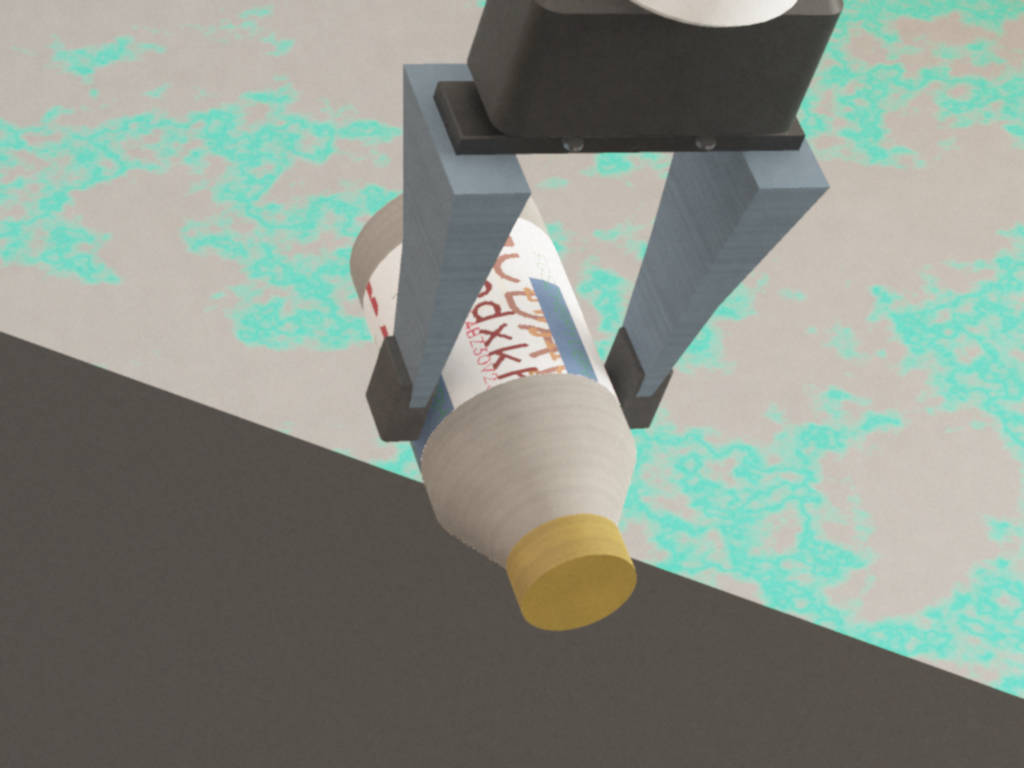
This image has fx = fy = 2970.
Query: What distance is there between the bottle at pixel (520, 426) and the spot at pixel (664, 164) in inches?
Result: Approx. 65.0in
Query: For this image, determine the depth of the spot at pixel (11, 501). In inches, please.
Result: Approx. 43.3in
Query: Guess how far the bottle at pixel (520, 426) is from the lens. In inches, please.
Result: Approx. 29.0in
Query: Estimate the distance between the camera and the spot at pixel (664, 164). In inches, please.
Result: Approx. 93.4in
Query: From this vantage point, how far off is the spot at pixel (735, 19) in inches?
Result: Approx. 25.4in
Query: the depth at the spot at pixel (691, 323) in inches?
Result: Approx. 29.3in
Query: Between the spot at pixel (120, 667) and the spot at pixel (617, 300), what's closest to the camera?
Result: The spot at pixel (120, 667)
Query: I need the actual distance from the spot at pixel (11, 501) to the spot at pixel (735, 19), not the on-screen one. In inches, please.
Result: Approx. 20.7in
